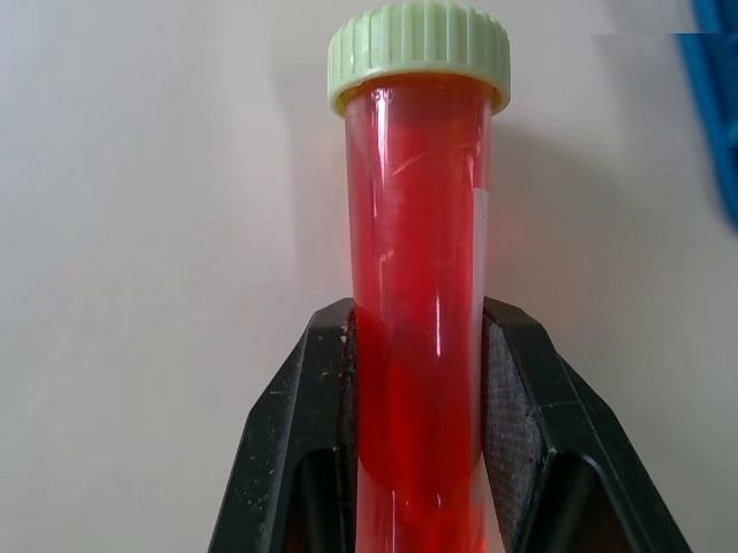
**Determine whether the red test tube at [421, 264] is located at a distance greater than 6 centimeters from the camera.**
Yes.

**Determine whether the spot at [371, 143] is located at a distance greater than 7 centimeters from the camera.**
Yes.

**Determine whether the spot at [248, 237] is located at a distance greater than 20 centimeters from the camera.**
No.

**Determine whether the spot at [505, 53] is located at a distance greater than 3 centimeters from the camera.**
Yes.

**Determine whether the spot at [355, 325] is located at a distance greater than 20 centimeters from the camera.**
No.

